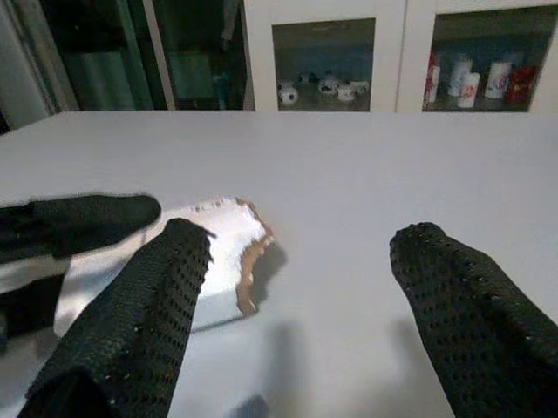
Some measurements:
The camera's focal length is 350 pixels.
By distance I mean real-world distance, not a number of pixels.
The distance of the spot at (272, 306) from the spot at (21, 280) is about 16.3 cm.
The distance of the spot at (369, 367) from the spot at (252, 227) is about 10.7 cm.
The distance of the spot at (107, 300) from the spot at (486, 107) is about 98.9 cm.
The spot at (21, 280) is at a depth of 22.3 cm.
The depth of the spot at (486, 107) is 85.4 cm.
Of the spot at (272, 306) and the spot at (107, 300), the shallower in depth is the spot at (107, 300).
Along the camera's viewing axis, the spot at (443, 28) is 79.1 cm out.
